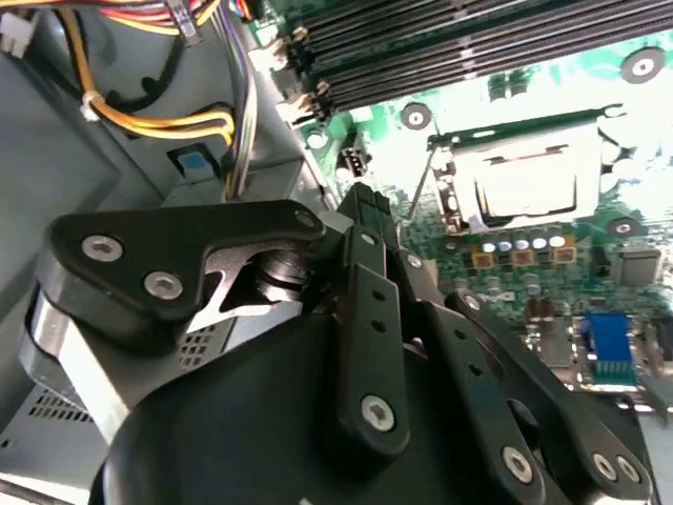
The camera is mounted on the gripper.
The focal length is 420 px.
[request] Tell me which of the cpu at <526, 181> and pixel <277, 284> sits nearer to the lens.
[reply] pixel <277, 284>
